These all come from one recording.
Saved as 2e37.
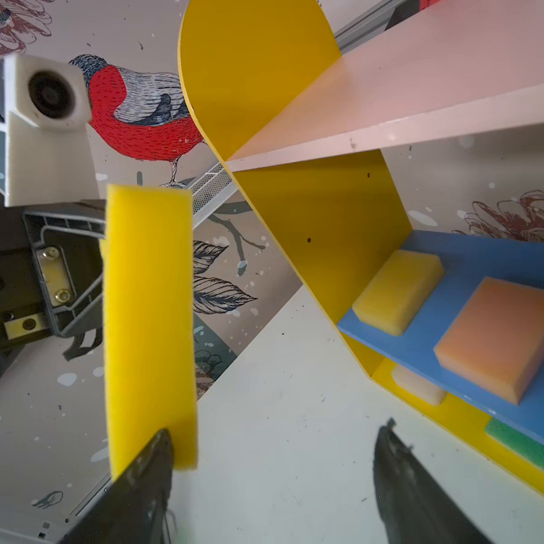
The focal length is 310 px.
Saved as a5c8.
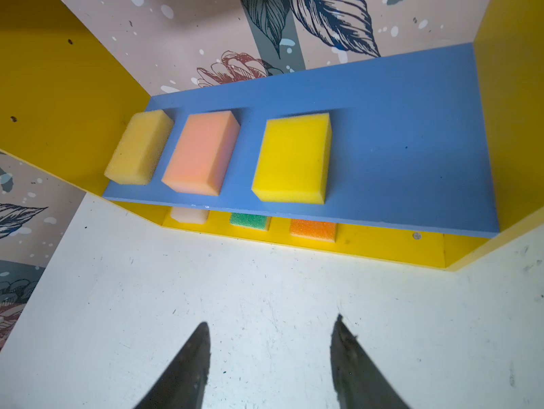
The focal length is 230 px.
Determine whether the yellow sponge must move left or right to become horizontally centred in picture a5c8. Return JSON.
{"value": "right"}
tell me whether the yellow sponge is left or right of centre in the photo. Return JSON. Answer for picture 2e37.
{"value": "right"}
